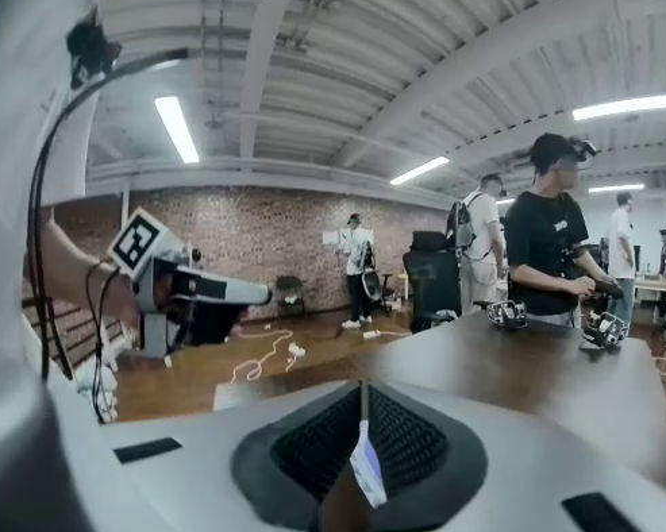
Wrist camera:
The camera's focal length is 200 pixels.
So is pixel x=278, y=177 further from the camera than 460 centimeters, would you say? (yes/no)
No
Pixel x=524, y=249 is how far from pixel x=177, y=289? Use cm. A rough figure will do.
About 112 centimeters
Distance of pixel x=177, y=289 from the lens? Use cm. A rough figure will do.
About 20 centimeters
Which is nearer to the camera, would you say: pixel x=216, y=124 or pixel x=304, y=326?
Pixel x=216, y=124
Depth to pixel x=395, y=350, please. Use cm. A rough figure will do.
About 60 centimeters
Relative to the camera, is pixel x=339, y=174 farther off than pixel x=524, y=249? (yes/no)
Yes
